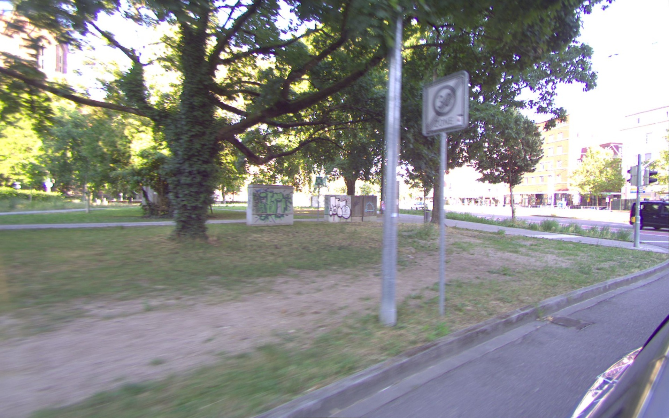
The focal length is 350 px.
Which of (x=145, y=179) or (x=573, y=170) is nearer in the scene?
(x=145, y=179)

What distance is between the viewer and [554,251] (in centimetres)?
999

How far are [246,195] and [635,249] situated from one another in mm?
13560

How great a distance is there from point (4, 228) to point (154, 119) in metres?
6.27

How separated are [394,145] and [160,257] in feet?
17.1

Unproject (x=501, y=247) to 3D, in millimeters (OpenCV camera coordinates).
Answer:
(5168, 1222, 10439)

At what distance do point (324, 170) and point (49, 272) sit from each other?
18749 mm

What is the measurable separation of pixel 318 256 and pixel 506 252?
17.9 feet

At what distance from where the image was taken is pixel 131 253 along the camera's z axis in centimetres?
710

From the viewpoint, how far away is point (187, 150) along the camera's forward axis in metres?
8.40

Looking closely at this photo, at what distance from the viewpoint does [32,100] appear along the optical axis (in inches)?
393

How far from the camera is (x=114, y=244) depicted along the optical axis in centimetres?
762

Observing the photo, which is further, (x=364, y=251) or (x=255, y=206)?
(x=255, y=206)

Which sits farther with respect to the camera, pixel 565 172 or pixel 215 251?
pixel 565 172

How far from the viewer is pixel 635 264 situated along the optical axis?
8163 millimetres

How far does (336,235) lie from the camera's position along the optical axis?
11.2 m

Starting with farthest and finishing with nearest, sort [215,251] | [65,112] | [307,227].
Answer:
[65,112]
[307,227]
[215,251]

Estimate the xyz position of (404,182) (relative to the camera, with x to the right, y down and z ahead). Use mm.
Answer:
(5027, -1504, 23521)

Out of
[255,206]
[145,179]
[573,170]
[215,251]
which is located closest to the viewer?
[215,251]

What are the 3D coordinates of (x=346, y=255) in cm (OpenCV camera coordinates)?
(39, 115, 811)

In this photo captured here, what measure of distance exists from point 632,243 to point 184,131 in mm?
16483

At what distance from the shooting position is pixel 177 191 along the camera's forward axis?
866cm

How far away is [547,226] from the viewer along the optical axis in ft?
62.0
